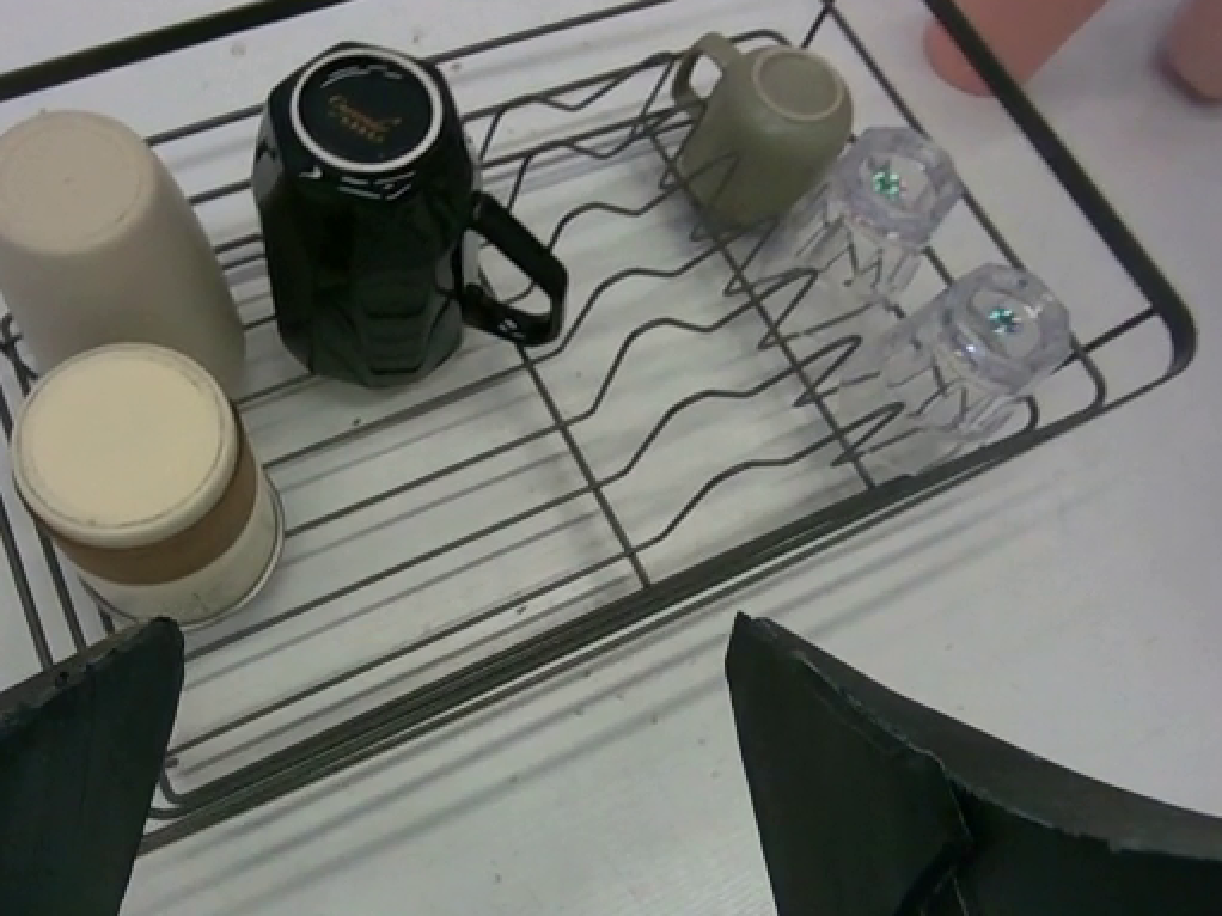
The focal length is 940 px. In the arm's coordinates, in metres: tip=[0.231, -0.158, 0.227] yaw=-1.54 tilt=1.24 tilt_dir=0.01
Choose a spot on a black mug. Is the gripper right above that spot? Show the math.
Black mug: at (374, 209)
Spot straight below the gripper: (418, 815)
Gap right in the image ≈ -0.022 m
Gap up in the image ≈ 0.163 m
Image right, in the arm's axes = (cos(yaw), sin(yaw)) = (cos(-1.54), sin(-1.54)) = (0.031, -1.000)
Image up, in the arm's axes = (-sin(yaw), cos(yaw)) = (1.000, 0.031)
Move = gap right × image right + gap up × image up = -0.022 × (0.031, -1.000) + 0.163 × (1.000, 0.031) = (0.162, 0.027) m
New position = tip + move = (0.231, -0.158) + (0.162, 0.027) = (0.393, -0.131) m
Distance to move = √(0.162² + 0.027²) = 0.164 m
Lined up (within 0.02 m)? 0.164 ≥ 0.02, so no
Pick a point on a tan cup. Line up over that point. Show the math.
Tan cup: at (139, 477)
Spot straight below the gripper: (418, 815)
Gap right in the image ≈ -0.086 m
Gap up in the image ≈ 0.081 m
Image right, in the arm's axes = (cos(yaw), sin(yaw)) = (cos(-1.54), sin(-1.54)) = (0.031, -1.000)
Image up, in the arm's axes = (-sin(yaw), cos(yaw)) = (1.000, 0.031)
Move = gap right × image right + gap up × image up = -0.086 × (0.031, -1.000) + 0.081 × (1.000, 0.031) = (0.078, 0.089) m
New position = tip + move = (0.231, -0.158) + (0.078, 0.089) = (0.309, -0.069) m
Distance to move = √(0.078² + 0.089²) = 0.118 m
Already lined up (within 0.02 m)? 0.118 ≥ 0.02, so no
